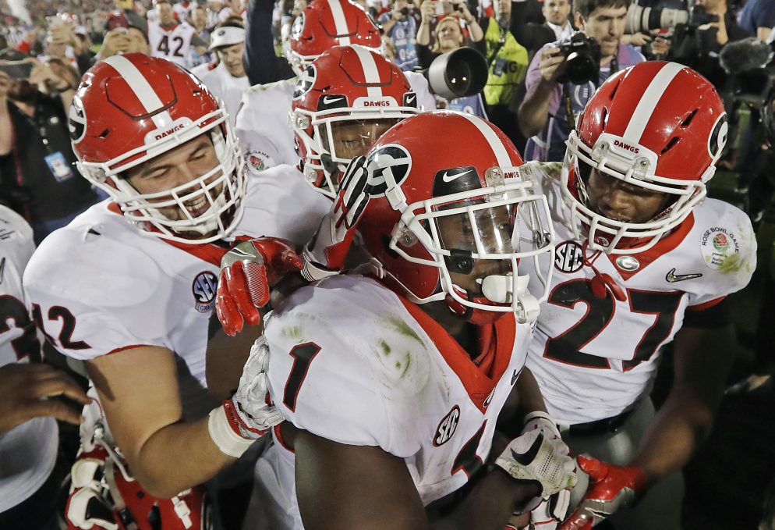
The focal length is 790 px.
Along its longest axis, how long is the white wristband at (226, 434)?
My estimate is 8.0 cm.
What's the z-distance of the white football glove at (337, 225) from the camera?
Looks like 115.4 cm.
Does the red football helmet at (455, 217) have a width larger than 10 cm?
Yes.
